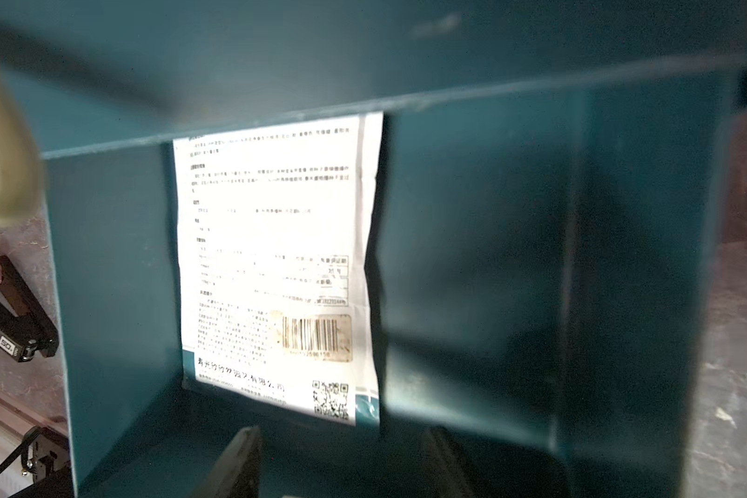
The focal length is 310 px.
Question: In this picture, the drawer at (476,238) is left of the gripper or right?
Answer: right

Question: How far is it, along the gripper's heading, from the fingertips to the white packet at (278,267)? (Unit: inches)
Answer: roughly 2.5 inches

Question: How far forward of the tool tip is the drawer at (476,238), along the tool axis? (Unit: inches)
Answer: roughly 1.7 inches

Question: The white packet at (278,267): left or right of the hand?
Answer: left

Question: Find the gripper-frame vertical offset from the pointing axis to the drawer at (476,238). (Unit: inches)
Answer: up: 1.9 inches

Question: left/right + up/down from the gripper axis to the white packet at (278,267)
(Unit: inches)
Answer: left: 1.1 inches and up: 1.1 inches

